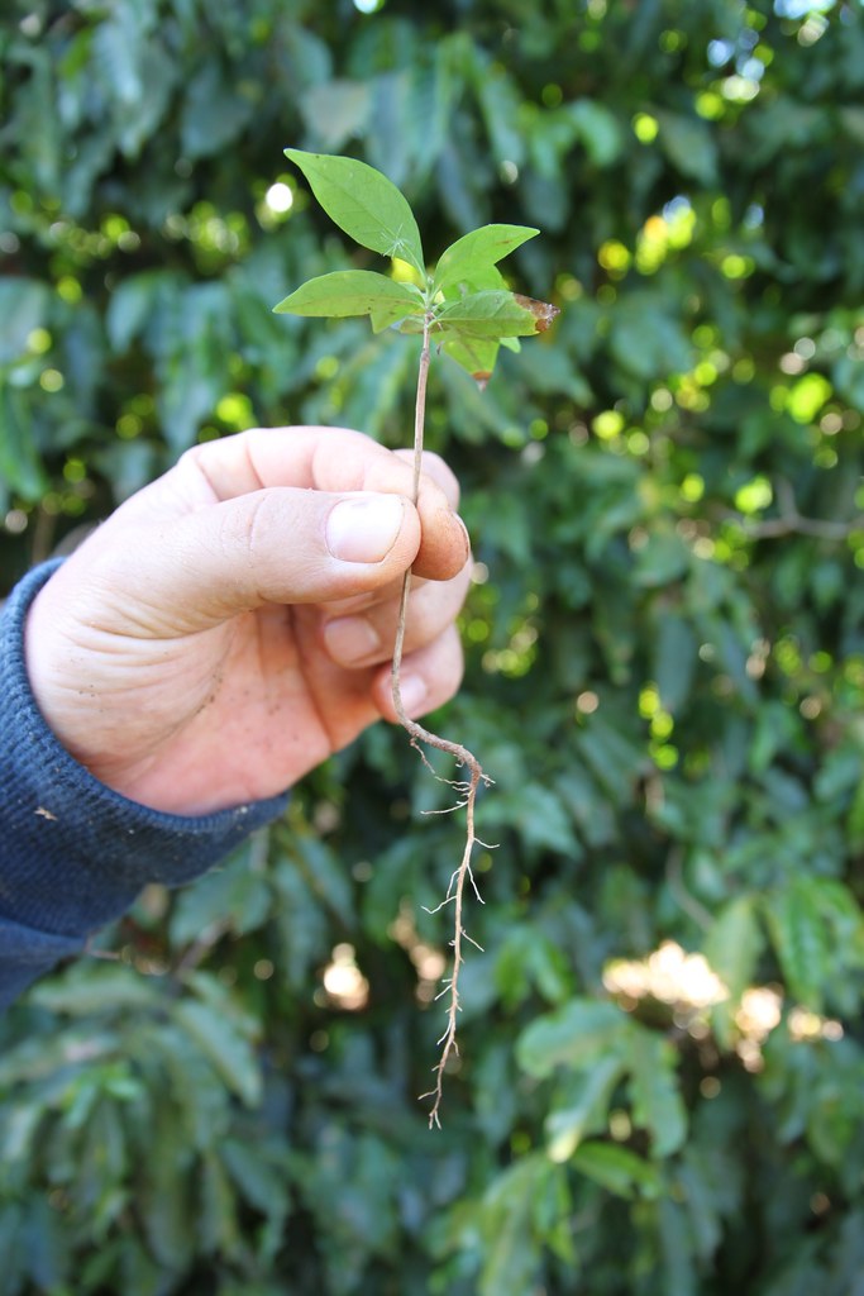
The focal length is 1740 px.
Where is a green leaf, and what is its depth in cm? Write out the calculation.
Location: (353, 298)
Edge pixels: (278, 303), (420, 299)
Span in the image = sqrt((420 - 278)**2 + (303 - 299)**2) = 142 px
Real span ~ 3.2 cm
Distance from the camera = focal length * real span / span in the image = 1740 * 3.2 / 142 = 39.2 cm
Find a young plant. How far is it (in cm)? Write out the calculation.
Location: (462, 336)
Edge pixels: (376, 172), (438, 1121)
Span in the image = sqrt((438 - 376)**2 + (1121 - 172)**2) = 951 px
Real span ~ 21.9 cm
Distance from the camera = focal length * real span / span in the image = 1740 * 21.9 / 951 = 40.1 cm
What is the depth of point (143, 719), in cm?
46.2
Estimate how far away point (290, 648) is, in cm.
50.2
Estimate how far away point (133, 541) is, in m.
0.43
